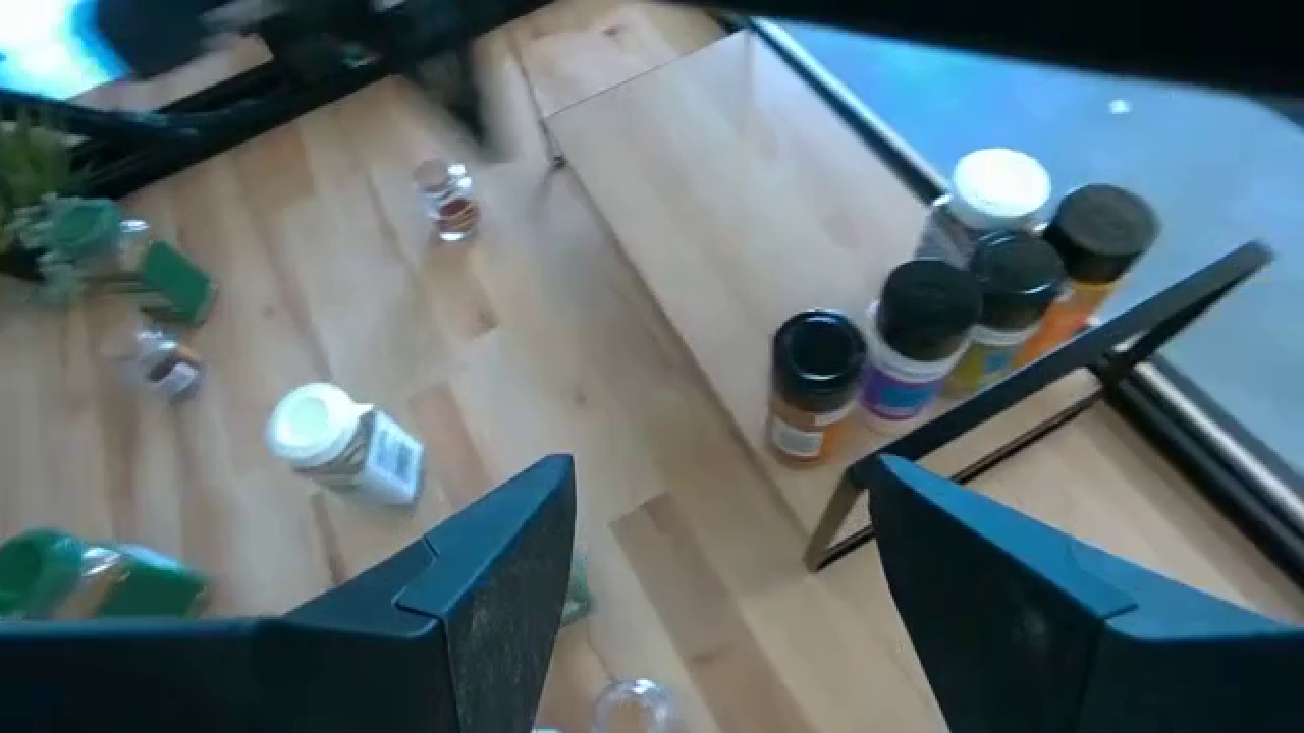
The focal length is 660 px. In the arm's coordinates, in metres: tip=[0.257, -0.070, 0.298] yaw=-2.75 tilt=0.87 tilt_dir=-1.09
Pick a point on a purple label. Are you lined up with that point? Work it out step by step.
Purple label: at (893, 398)
Where the gripper would land if lowered vertically: (740, 662)
Offset right in the picture ≈ 0.087 m
Offset up in the picture ≈ 0.119 m
Picture right, in the arm's axes = (cos(yaw), sin(yaw)) = (cos(-2.75), sin(-2.75)) = (-0.924, -0.382)
Picture up, in the arm's axes = (-sin(yaw), cos(yaw)) = (0.382, -0.924)
Move = offset right × picture right + offset up × picture up = 0.087 × (-0.924, -0.382) + 0.119 × (0.382, -0.924) = (-0.035, -0.143) m
Goal = tip + move = (0.257, -0.070) + (-0.035, -0.143) = (0.222, -0.213) m
Distance to move = √((-0.035)² + (-0.143)²) = 0.147 m
Lined up (within 0.02 m)? 0.147 ≥ 0.02, so no
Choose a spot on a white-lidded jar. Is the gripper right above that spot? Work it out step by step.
White-lidded jar: at (333, 436)
Where the gripper would land if lowered vertically: (740, 662)
Offset right in the picture ≈ -0.217 m
Offset up in the picture ≈ 0.106 m
Picture right, in the arm's axes = (cos(yaw), sin(yaw)) = (cos(-2.75), sin(-2.75)) = (-0.924, -0.382)
Picture up, in the arm's axes = (-sin(yaw), cos(yaw)) = (0.382, -0.924)
Move = offset right × picture right + offset up × picture up = -0.217 × (-0.924, -0.382) + 0.106 × (0.382, -0.924) = (0.241, -0.015) m
Goal = tip + move = (0.257, -0.070) + (0.241, -0.015) = (0.498, -0.085) m
Distance to move = √(0.241² + (-0.015)²) = 0.241 m
Lined up (within 0.02 m)? 0.241 ≥ 0.02, so no
